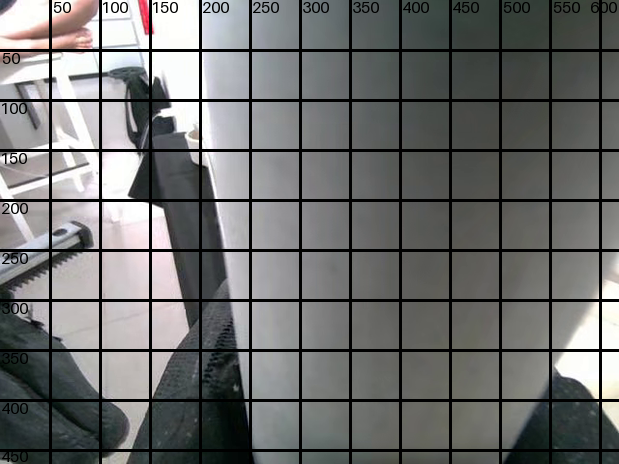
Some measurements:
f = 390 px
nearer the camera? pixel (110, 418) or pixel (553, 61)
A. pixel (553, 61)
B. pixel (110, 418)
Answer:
A. pixel (553, 61)
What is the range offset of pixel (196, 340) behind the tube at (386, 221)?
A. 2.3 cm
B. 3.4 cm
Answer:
A. 2.3 cm
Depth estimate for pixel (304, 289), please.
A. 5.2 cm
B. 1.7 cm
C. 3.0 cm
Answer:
A. 5.2 cm
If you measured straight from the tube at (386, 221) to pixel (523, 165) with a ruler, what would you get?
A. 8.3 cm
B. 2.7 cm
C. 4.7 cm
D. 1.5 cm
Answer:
D. 1.5 cm
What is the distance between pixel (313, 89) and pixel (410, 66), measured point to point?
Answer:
1.0 cm
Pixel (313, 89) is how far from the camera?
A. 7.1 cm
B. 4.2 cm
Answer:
B. 4.2 cm
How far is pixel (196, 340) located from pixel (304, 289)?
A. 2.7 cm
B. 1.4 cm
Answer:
A. 2.7 cm
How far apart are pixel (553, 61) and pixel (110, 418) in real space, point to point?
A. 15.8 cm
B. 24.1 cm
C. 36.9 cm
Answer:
A. 15.8 cm
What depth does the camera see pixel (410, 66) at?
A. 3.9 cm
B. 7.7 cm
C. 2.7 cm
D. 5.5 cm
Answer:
A. 3.9 cm
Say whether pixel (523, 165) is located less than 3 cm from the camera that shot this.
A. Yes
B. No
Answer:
B. No
